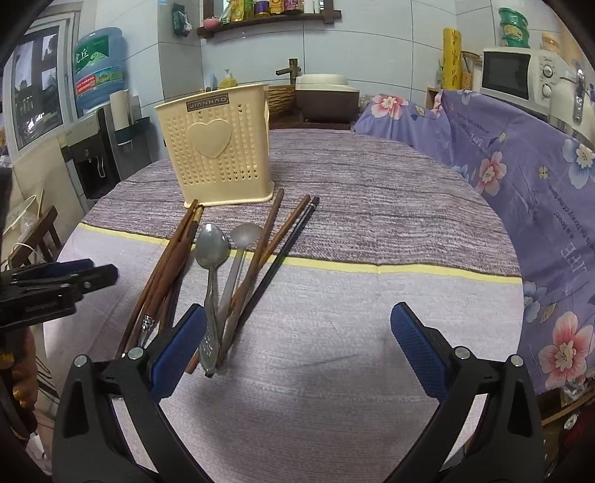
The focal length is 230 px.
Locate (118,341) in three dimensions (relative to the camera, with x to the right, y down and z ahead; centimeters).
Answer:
(-16.0, 9.0, 14.1)

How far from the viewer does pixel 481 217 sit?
0.845 ft

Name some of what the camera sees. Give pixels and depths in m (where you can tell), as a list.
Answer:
- purple striped tablecloth [372, 327]: 0.155 m
- floral purple sheet [521, 178]
- pale spoon [242, 242]: 0.236 m
- metal spoon [211, 253]: 0.214 m
- cream perforated utensil holder [216, 149]: 0.251 m

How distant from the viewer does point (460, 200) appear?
0.289 metres

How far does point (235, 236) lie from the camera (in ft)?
0.792

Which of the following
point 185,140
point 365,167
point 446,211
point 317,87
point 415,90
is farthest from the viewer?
point 415,90

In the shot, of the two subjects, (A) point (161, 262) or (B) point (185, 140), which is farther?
(B) point (185, 140)

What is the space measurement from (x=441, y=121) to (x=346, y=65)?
0.588 metres

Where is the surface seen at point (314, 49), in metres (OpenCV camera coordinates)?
(0.086, -1.000, 0.890)

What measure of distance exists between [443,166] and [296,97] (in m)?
0.583

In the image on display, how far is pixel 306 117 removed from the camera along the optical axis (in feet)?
2.498

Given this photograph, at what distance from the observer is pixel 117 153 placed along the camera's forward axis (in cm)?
69.7

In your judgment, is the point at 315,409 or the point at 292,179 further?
the point at 292,179

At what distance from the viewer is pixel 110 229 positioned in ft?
0.909

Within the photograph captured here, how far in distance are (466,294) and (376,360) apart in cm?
11.2

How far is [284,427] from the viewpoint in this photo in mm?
103

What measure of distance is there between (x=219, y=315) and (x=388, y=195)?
0.870 ft

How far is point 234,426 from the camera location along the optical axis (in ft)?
0.335
